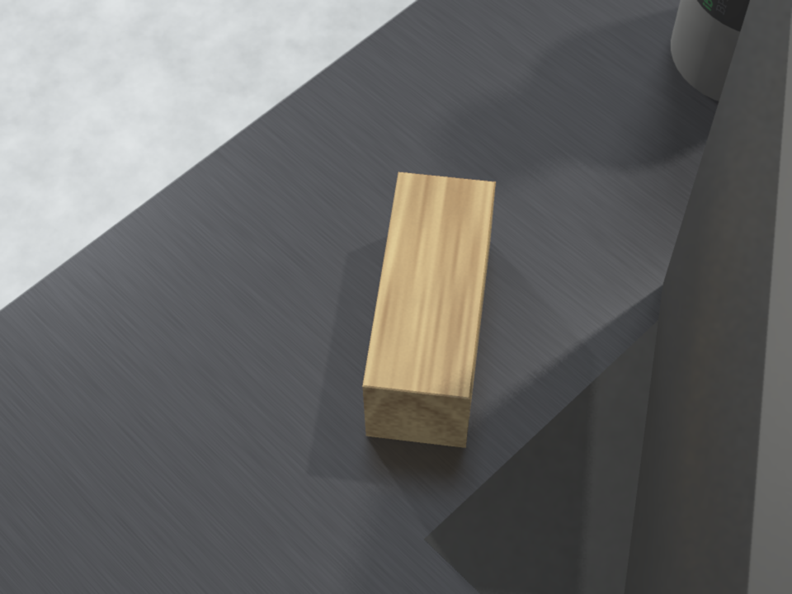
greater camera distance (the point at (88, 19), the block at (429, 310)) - the point at (88, 19)
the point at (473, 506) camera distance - 44 centimeters
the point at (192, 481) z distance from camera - 44 centimeters
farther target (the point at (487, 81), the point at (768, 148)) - the point at (487, 81)
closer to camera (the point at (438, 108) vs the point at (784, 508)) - the point at (784, 508)
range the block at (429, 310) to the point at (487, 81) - 14 centimeters
